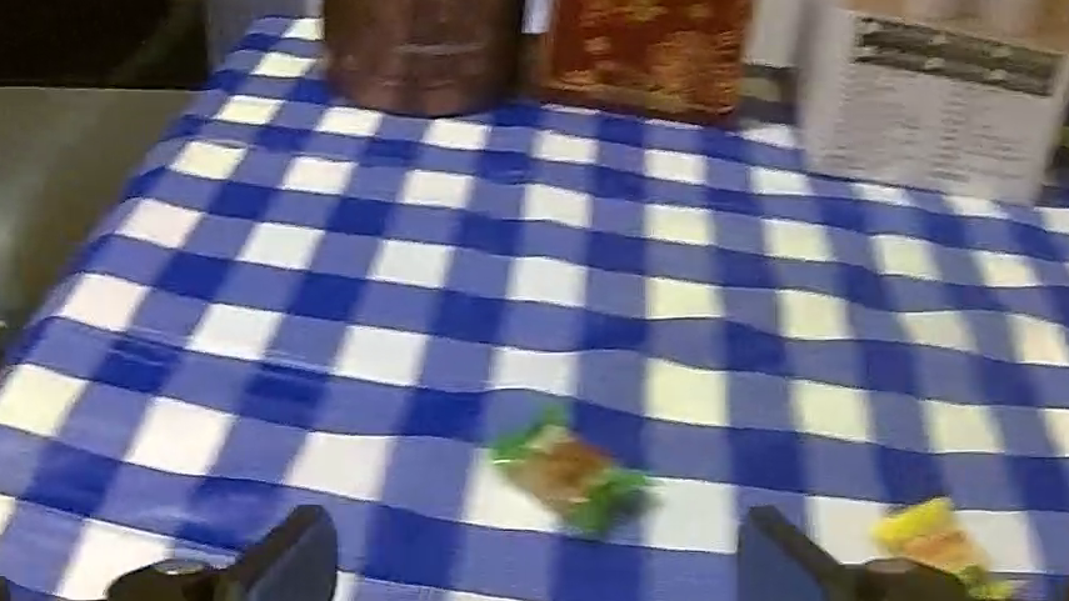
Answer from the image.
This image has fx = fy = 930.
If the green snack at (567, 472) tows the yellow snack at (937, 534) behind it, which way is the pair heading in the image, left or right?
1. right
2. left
2

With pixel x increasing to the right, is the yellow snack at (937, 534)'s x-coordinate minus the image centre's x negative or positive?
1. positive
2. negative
1

